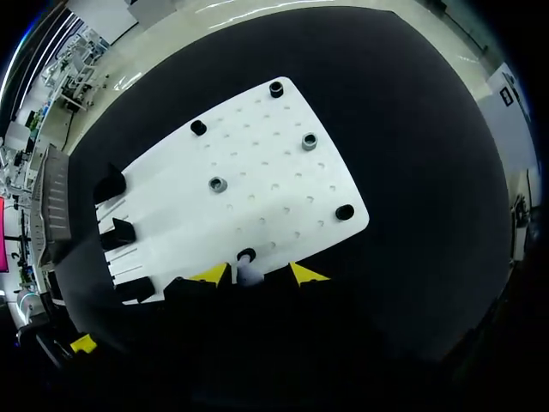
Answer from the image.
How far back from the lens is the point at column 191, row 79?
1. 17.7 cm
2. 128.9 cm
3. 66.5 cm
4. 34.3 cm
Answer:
1
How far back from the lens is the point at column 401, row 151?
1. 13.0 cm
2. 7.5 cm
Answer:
1
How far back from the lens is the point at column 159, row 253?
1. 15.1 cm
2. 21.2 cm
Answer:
1
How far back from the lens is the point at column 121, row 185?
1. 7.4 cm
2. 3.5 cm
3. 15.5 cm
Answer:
3
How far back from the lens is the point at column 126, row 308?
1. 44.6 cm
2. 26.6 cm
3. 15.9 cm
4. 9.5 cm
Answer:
3
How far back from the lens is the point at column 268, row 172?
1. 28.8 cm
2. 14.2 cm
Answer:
2
